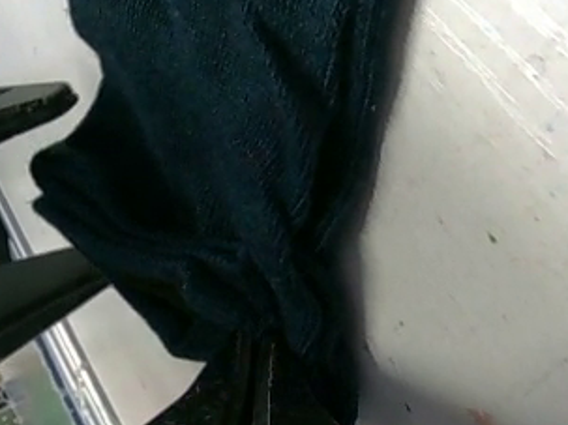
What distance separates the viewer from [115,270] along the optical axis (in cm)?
15.5

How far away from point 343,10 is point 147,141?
0.223 ft

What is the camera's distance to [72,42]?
0.21 metres

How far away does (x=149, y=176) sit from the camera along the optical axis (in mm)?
156

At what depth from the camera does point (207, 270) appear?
0.14 meters

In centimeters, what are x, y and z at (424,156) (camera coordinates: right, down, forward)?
(1.9, -0.7, 9.8)

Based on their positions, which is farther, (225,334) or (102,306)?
(102,306)

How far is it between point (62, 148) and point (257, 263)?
6.3 centimetres

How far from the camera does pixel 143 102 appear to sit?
0.15m

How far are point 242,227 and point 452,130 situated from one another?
4.6 cm

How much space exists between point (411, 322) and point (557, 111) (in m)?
0.05

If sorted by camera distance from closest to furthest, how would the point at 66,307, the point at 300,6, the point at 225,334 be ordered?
the point at 300,6 → the point at 225,334 → the point at 66,307

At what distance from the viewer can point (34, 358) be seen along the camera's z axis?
1.668 feet

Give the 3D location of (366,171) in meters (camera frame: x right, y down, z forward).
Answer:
(0.012, -0.006, 0.111)

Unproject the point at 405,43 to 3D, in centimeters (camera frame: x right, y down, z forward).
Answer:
(1.5, -2.1, 9.4)

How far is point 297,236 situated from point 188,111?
0.03 metres

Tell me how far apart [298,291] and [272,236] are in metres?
0.01

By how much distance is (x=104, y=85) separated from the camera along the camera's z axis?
6.27 inches

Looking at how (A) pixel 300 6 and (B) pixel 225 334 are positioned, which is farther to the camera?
(B) pixel 225 334

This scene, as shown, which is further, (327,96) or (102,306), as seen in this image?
(102,306)

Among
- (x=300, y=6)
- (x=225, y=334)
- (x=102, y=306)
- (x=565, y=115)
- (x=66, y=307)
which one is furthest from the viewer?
(x=102, y=306)

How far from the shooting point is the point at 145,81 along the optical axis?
144mm

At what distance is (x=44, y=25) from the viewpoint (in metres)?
0.23
